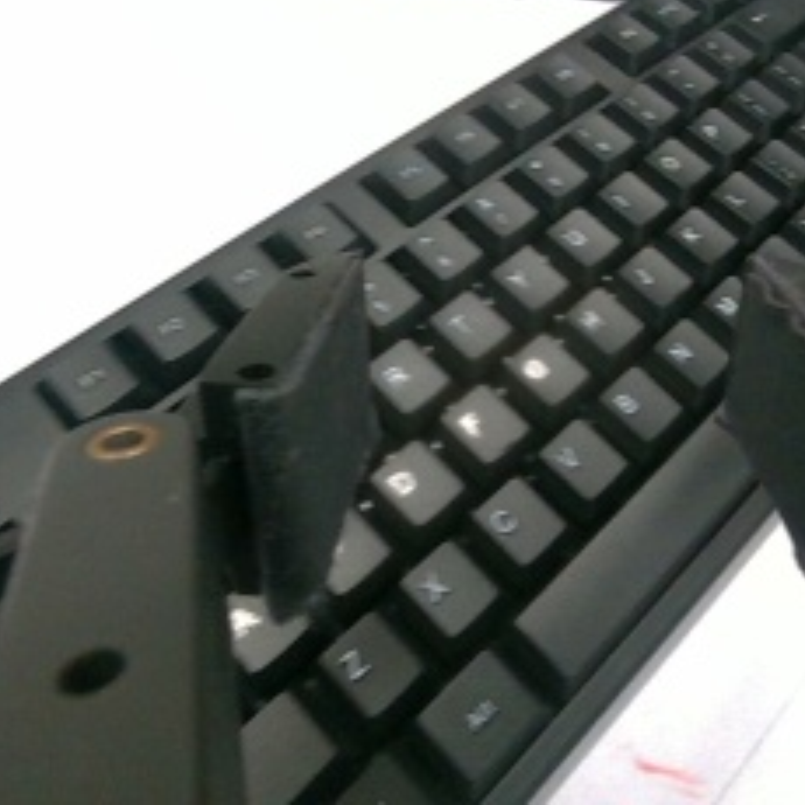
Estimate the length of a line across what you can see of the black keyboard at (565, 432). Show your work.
Actual span ≈ 13.1 cm
Edges: (389, 147), (679, 617)
Apparent span = √((679 - 389)² + (617 - 147)²) = 552 px
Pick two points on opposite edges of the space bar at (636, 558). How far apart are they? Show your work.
Actual span ≈ 1.5 cm
Edges: (605, 530), (665, 584)
Apparent span = √((665 - 605)² + (584 - 530)²) = 81 px
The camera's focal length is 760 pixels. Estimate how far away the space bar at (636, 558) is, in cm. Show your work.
Distance = focal length · actual span / apparent span = 760 · 1.5 / 81 = 14.1 cm
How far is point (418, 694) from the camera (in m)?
0.135
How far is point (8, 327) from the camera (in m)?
0.175
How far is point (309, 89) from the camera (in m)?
0.224
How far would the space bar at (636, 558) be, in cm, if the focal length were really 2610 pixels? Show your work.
Distance = focal length · actual span / apparent span = 2610 · 1.5 / 81 = 48.3 cm
